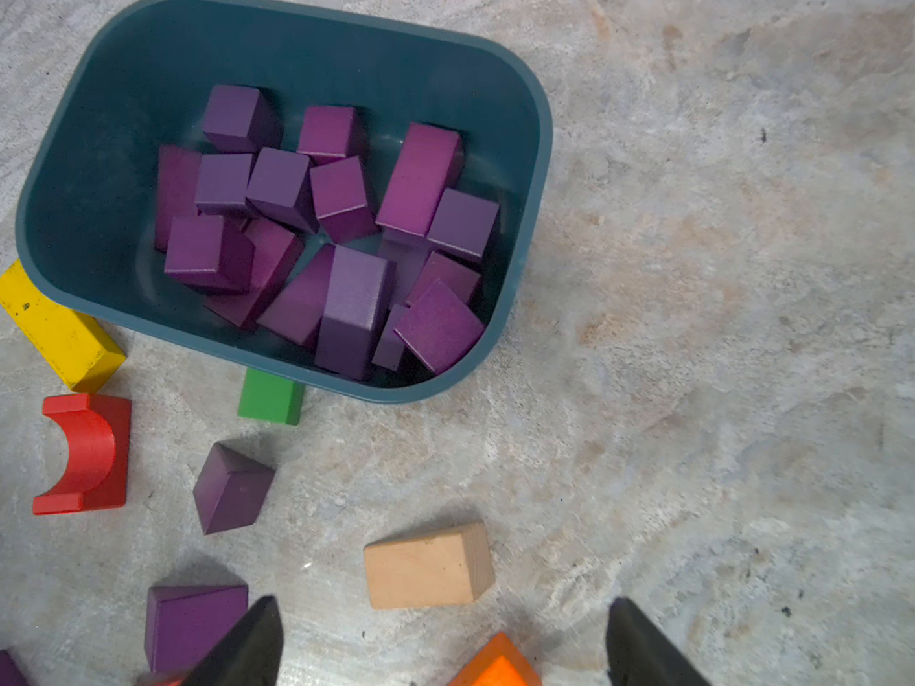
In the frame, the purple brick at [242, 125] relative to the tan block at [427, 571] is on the left.
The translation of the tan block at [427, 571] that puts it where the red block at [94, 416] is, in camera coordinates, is 18.1 cm to the left, 6.6 cm up and 2.9 cm forward.
